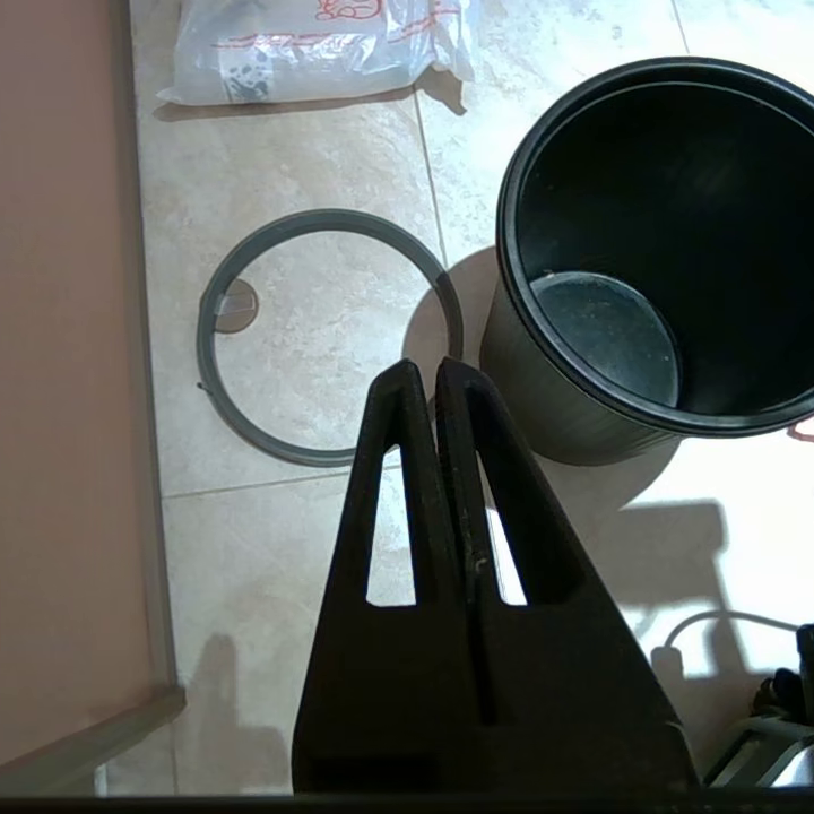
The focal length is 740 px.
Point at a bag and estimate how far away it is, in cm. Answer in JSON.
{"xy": [265, 49], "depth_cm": 76.4}
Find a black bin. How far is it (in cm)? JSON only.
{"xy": [702, 295], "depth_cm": 67.2}
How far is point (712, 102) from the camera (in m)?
0.502
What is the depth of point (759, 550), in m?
0.689
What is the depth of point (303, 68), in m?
0.774
